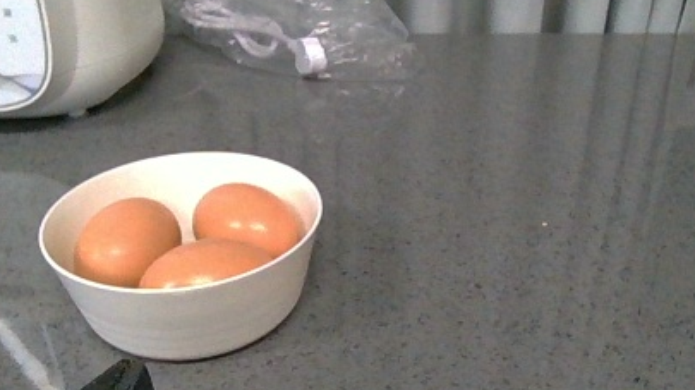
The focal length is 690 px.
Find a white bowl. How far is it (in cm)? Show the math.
Location: (201, 322)
Opposite edges: (43, 255), (309, 255)
Span in pixels = 309 - 43 = 266 px
Physical span ≈ 10.4 cm
Depth = focal length * physical span / span in pixels = 690 * 10.4 / 266 = 27.0 cm
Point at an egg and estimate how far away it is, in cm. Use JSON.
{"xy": [132, 229], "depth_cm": 28.9}
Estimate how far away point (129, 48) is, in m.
0.510
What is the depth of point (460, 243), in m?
0.361
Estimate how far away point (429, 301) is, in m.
0.316
